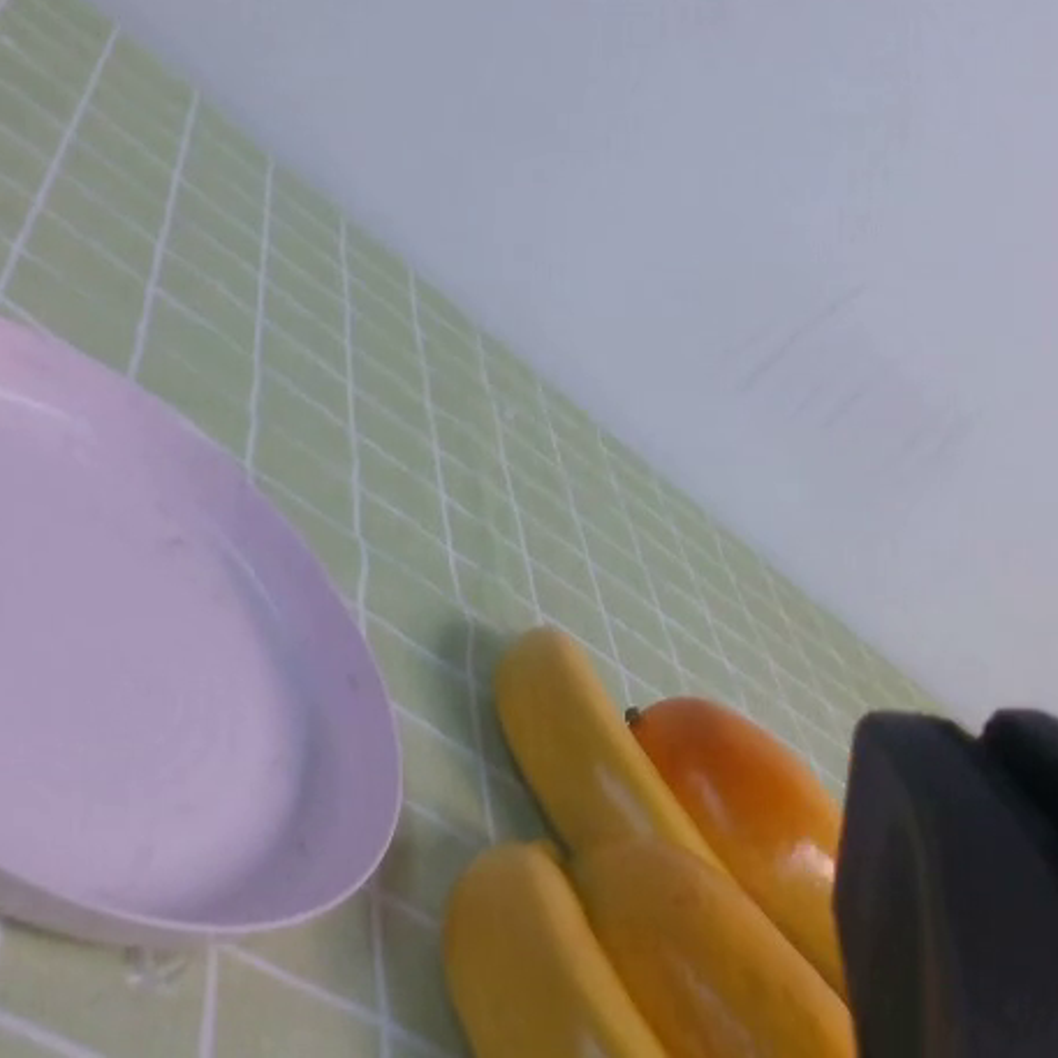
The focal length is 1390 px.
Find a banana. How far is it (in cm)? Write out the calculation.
Pixel: (575, 746)
Edges: (545, 812), (643, 749)
Apparent size = √((643 - 545)² + (812 - 749)²) = 117 px
Physical size ≈ 3.4 cm
Distance from the camera = focal length × physical size / apparent size = 1390 × 3.4 / 117 = 40.4 cm
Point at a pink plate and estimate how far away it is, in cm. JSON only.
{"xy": [24, 619], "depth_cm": 31.5}
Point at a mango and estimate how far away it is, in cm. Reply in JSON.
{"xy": [741, 804], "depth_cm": 43.2}
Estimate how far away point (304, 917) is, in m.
0.285
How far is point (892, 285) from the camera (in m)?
0.757
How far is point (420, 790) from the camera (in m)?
0.386
